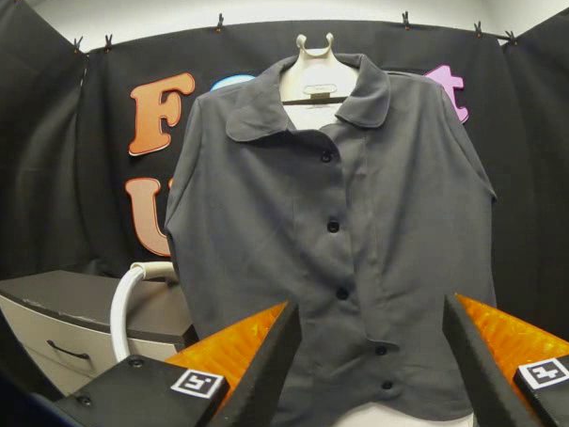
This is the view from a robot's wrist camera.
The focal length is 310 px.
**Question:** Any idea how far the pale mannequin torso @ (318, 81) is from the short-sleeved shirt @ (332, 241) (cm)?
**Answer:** 27.7 centimetres

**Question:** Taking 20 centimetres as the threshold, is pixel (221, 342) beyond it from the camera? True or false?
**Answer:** False

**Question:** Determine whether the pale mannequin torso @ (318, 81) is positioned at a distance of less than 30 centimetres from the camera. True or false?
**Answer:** False

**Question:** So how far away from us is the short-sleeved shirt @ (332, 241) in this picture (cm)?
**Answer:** 37.2 centimetres

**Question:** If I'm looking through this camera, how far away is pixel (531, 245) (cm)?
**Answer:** 99.8 centimetres

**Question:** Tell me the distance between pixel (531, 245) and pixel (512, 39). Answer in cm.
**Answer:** 121.0 centimetres

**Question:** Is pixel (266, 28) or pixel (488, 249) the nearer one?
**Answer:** Pixel (488, 249)

